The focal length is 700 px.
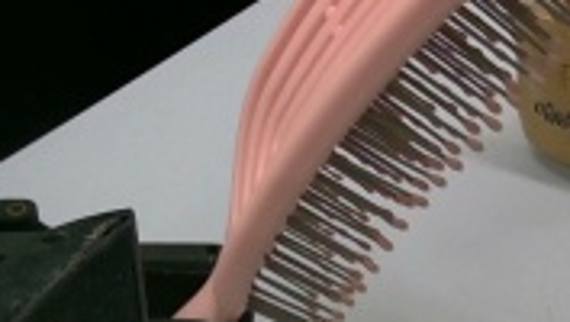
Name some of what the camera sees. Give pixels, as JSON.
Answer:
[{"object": "brush", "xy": [404, 78]}]

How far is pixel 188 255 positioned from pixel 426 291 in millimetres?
126

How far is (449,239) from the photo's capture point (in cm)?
29.7

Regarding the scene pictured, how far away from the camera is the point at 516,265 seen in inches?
10.56

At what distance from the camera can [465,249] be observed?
288mm

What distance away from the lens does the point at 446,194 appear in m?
0.321

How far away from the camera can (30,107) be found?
51.28 inches

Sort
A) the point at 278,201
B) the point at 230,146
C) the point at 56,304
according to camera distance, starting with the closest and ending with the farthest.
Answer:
the point at 56,304, the point at 278,201, the point at 230,146

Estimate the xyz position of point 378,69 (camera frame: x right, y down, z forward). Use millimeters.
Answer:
(15, -14, 111)

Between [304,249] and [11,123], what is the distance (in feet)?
4.054

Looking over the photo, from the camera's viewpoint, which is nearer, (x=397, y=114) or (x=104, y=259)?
(x=104, y=259)

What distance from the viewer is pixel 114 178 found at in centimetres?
46.1

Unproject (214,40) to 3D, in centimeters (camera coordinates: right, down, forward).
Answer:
(-5.4, -9.7, 58.7)

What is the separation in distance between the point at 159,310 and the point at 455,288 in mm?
130

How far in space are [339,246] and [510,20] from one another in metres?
0.057

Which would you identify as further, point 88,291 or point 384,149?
point 384,149

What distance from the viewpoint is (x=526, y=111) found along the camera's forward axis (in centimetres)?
30.0

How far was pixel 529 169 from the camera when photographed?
31.2 centimetres
